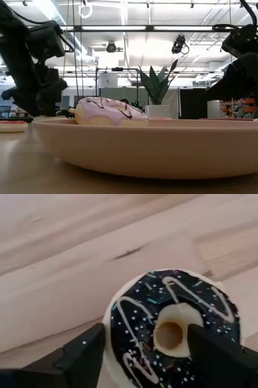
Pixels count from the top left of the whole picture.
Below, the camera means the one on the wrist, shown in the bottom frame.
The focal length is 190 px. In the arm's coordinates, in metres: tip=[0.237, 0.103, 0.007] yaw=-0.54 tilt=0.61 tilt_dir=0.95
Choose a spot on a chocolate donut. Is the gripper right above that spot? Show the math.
Chocolate donut: at (142, 346)
Spot straight below the gripper: (147, 334)
Offset right in the image ≈ -0.004 m
Offset up in the image ≈ -0.007 m
Image right, in the arm's axes = (cos(yaw), sin(yaw)) = (cos(-0.54), sin(-0.54)) = (0.858, -0.514)
Image up, in the arm's axes = (-sin(yaw), cos(yaw)) = (0.514, 0.858)
Move = offset right × image right + offset up × image up = -0.004 × (0.858, -0.514) + (-0.007) × (0.514, 0.858) = (-0.007, -0.004) m
New position = tip + move = (0.237, 0.103) + (-0.007, -0.004) = (0.230, 0.099) m
Distance to move = √((-0.007)² + (-0.004)²) = 0.008 m
Lined up (within 0.02 m)? 0.008 < 0.02, so yes
